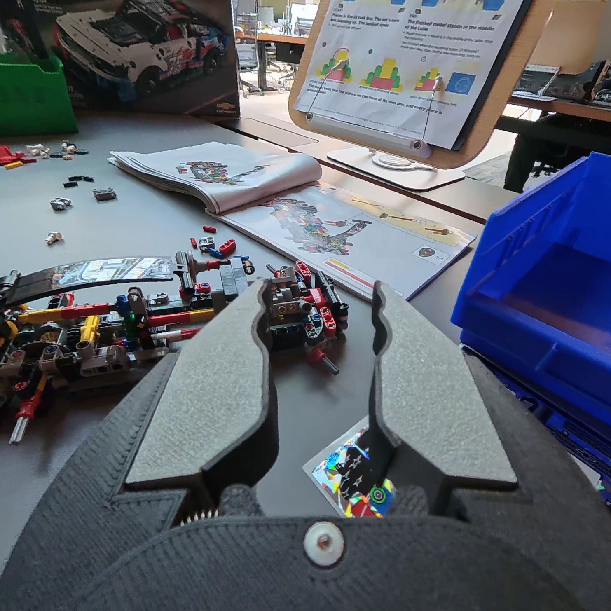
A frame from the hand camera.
- Tell which is farther away: pixel (544, 48) or pixel (531, 146).
- pixel (531, 146)
- Tell which is farther away: pixel (70, 261) or pixel (60, 3).
- pixel (60, 3)
- Tell which is farther away: pixel (53, 190) or pixel (148, 78).
- pixel (148, 78)
- Estimate, in the real 3D scene, the distance from pixel (544, 48) to pixel (148, 78).
- ~146.6 centimetres
